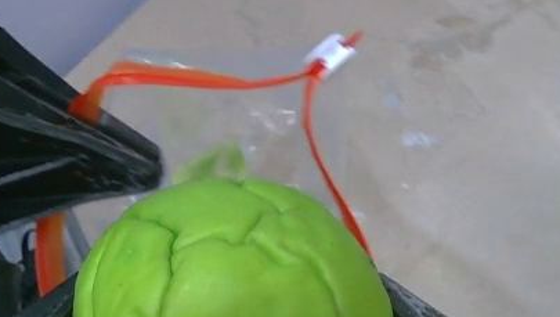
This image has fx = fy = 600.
Prompt: Say the depth of pixel (264, 75). Measure in centimetres.
Response: 49.8 cm

Prompt: Which object has the greater depth, pixel (154, 309) or pixel (521, 277)?
Response: Pixel (521, 277)

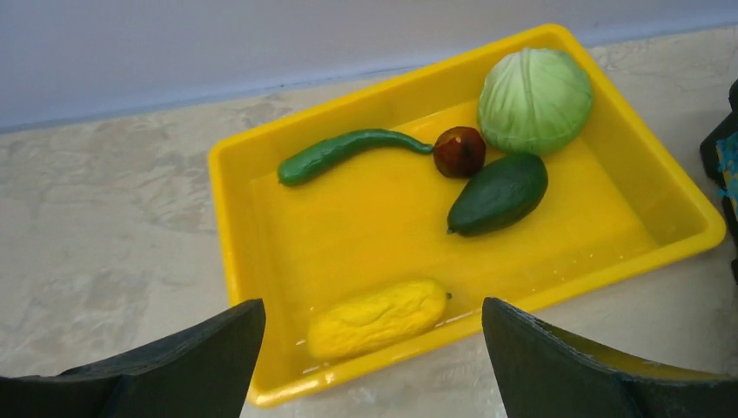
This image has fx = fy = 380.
Prompt: Say the depth of the yellow tray at (231, 226). Measure in centimetres.
Response: 33.4 cm

Prompt: Which object has the greater depth, pixel (536, 190) or pixel (372, 123)?
Response: Pixel (372, 123)

